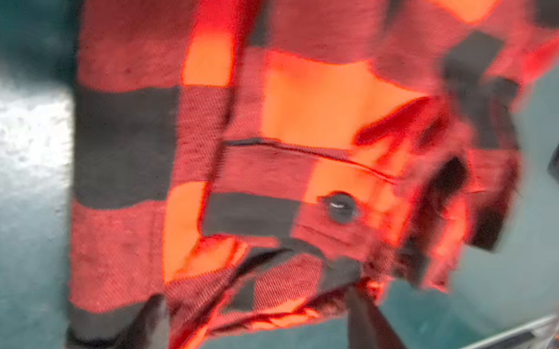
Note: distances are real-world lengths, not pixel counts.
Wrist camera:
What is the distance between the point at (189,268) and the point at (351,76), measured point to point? 9.5 cm
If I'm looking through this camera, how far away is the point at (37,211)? 13.2 cm
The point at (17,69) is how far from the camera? 10.4 cm
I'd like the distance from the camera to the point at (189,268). 16.3 cm
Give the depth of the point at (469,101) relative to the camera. 16.8 cm
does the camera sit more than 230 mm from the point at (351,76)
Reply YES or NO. NO
